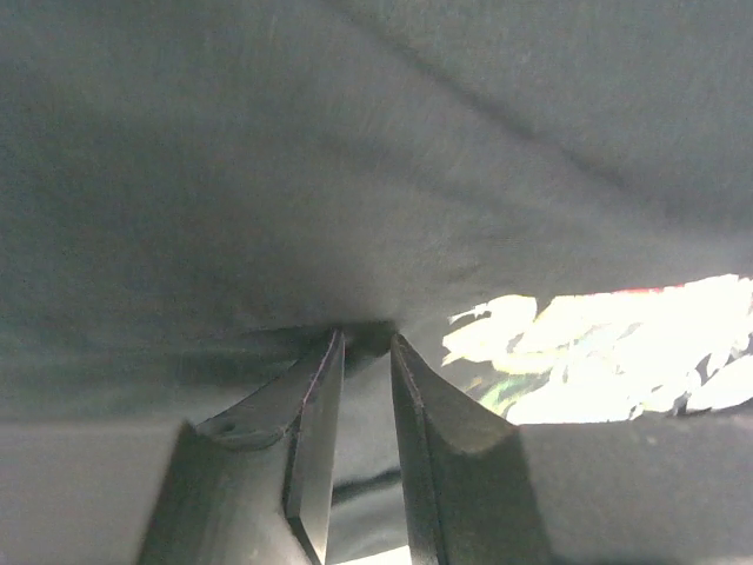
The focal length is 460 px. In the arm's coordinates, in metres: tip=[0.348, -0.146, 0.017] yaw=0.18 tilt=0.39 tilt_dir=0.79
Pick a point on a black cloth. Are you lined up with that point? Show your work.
Black cloth: pixel (231, 171)
Where the gripper would land: (363, 342)
Gap right in the picture ~ -0.031 m
Gap up in the picture ~ 0.064 m
Picture right, in the arm's axes = (cos(yaw), sin(yaw)) = (cos(0.18), sin(0.18)) = (0.984, 0.179)
Picture up, in the arm's axes = (-sin(yaw), cos(yaw)) = (-0.179, 0.984)
Move = gap right * picture right + gap up * picture up = -0.031 * (0.984, 0.179) + 0.064 * (-0.179, 0.984) = (-0.042, 0.057) m
New position = tip + move = (0.348, -0.146) + (-0.042, 0.057) = (0.306, -0.089) m
Length of the move = sqrt((-0.042)**2 + 0.057**2) = 0.071 m
Lined up (within 0.02 m)? 0.071 >= 0.02, so no
